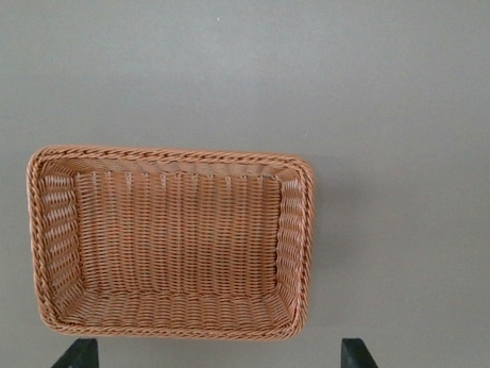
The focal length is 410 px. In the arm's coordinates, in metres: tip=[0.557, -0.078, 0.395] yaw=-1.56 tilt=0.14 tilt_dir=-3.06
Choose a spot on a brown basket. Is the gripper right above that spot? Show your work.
Brown basket: at (156, 243)
Spot straight below the gripper: (235, 173)
Offset right in the picture ≈ -0.110 m
Offset up in the picture ≈ -0.097 m
Picture right, in the arm's axes = (cos(yaw), sin(yaw)) = (cos(-1.56), sin(-1.56)) = (0.011, -1.000)
Picture up, in the arm's axes = (-sin(yaw), cos(yaw)) = (1.000, 0.011)
Move = offset right × picture right + offset up × picture up = -0.110 × (0.011, -1.000) + (-0.097) × (1.000, 0.011) = (-0.098, 0.109) m
New position = tip + move = (0.557, -0.078) + (-0.098, 0.109) = (0.459, 0.031) m
Length of the move = √((-0.098)² + 0.109²) = 0.147 m
Lined up (within 0.02 m)? 0.147 ≥ 0.02, so no
